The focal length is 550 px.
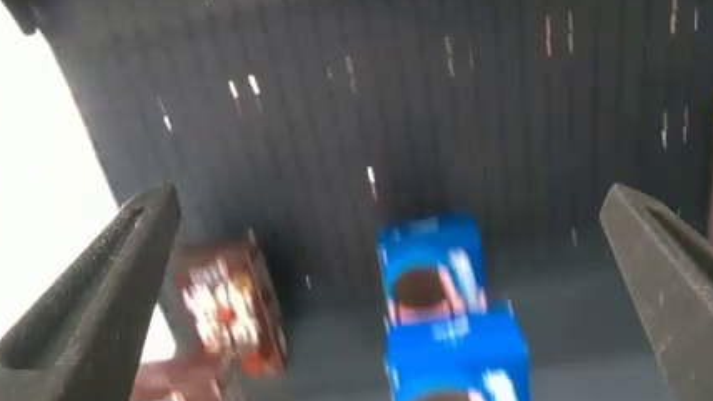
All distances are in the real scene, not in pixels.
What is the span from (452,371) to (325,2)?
37.6 cm

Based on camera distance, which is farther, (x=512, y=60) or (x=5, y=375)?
(x=512, y=60)

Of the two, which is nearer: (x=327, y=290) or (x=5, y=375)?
(x=5, y=375)

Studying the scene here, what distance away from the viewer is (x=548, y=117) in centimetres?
60.5

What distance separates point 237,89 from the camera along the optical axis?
0.59 meters

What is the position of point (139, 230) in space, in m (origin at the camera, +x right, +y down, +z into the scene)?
(-0.043, 0.006, 0.107)

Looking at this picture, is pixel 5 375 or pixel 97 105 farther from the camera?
pixel 97 105

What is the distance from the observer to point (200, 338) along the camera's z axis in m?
0.60

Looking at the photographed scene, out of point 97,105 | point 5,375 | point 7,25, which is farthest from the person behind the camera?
point 97,105

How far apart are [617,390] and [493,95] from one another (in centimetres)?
31.6

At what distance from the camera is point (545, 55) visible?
0.58m

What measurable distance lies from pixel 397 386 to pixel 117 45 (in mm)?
445

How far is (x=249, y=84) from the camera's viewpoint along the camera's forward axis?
0.58 metres

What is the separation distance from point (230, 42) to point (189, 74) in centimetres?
5.7

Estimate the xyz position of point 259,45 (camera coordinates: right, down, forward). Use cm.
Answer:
(-10.0, -15.8, 56.6)

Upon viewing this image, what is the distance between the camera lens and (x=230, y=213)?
0.65m

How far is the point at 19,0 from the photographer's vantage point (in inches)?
20.06

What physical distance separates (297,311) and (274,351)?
10.8cm

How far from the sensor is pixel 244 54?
571mm

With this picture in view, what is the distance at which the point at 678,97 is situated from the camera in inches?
23.54

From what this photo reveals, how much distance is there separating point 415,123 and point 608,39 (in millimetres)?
214

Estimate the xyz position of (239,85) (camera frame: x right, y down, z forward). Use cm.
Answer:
(-12.4, -12.1, 58.4)

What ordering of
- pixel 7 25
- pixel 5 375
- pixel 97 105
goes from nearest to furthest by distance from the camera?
pixel 5 375 < pixel 7 25 < pixel 97 105
